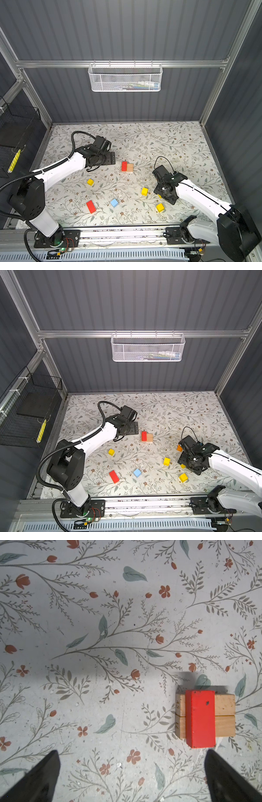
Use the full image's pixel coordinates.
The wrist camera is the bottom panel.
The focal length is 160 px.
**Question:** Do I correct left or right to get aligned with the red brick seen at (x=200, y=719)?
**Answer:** right

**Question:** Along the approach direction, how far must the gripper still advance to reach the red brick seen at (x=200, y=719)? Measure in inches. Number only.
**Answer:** 2.9

